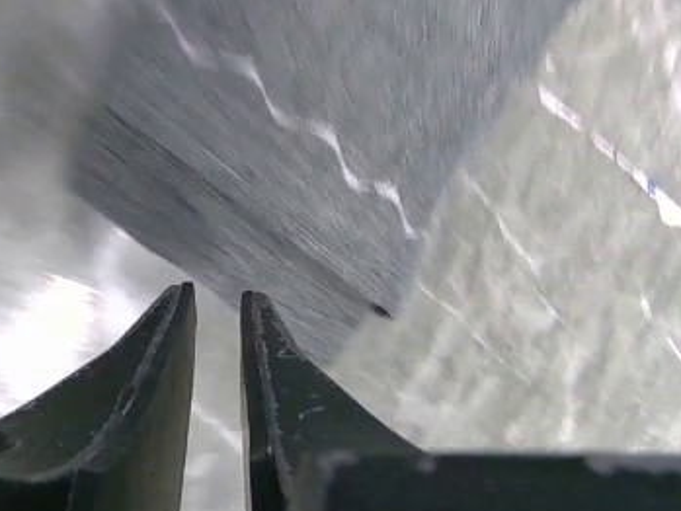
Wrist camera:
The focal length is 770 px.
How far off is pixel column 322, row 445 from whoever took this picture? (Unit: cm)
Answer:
The camera is 7.8 centimetres from pixel column 322, row 445.
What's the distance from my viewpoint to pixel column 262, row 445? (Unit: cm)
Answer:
That's 8.0 centimetres.
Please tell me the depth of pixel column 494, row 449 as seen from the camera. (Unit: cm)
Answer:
Pixel column 494, row 449 sits about 27.6 centimetres away.
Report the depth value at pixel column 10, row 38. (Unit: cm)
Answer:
Somewhere near 16.0 centimetres.
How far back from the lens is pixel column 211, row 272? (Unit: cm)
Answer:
I'd say 20.4 centimetres.
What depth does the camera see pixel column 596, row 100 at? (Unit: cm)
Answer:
Looks like 23.9 centimetres.
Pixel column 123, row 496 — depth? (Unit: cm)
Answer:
7.3 centimetres, roughly.
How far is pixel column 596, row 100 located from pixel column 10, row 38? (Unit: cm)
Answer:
About 16.9 centimetres.
